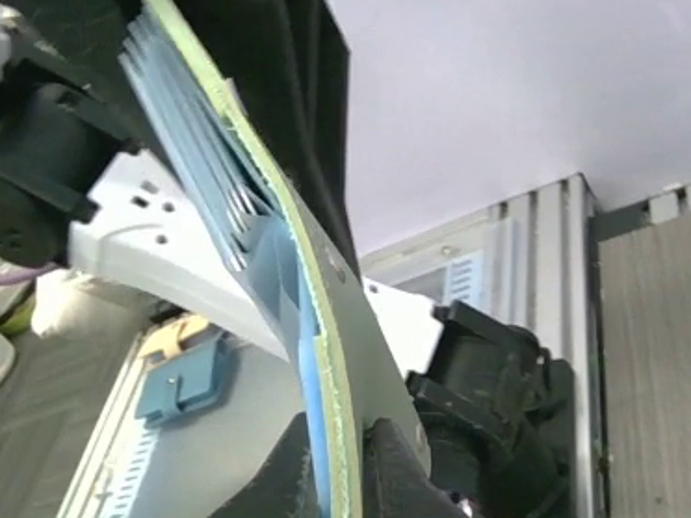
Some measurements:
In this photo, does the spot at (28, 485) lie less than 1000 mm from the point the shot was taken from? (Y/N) N
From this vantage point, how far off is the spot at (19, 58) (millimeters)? about 408 mm
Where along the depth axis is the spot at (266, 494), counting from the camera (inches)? about 4 in
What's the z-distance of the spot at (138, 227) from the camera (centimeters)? about 40 cm
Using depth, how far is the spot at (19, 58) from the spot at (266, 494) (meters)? about 0.37 m
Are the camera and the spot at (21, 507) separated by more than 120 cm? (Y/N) Y
